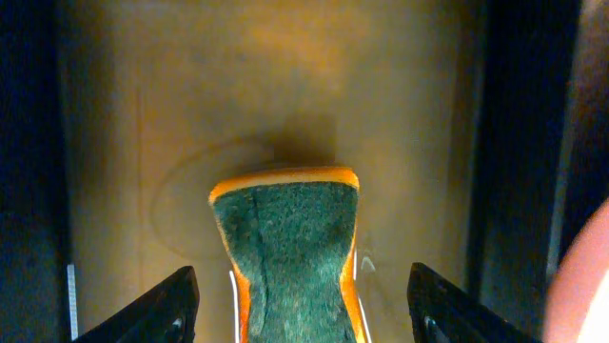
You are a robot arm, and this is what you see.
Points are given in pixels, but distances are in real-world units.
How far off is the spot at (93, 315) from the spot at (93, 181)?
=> approximately 6.3 cm
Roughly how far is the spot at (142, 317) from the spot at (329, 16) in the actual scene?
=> approximately 12.7 cm
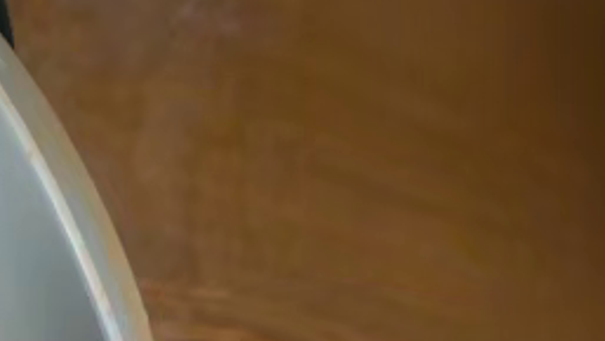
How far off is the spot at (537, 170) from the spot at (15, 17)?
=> approximately 31.6 cm
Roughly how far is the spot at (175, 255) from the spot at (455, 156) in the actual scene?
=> approximately 18.1 cm
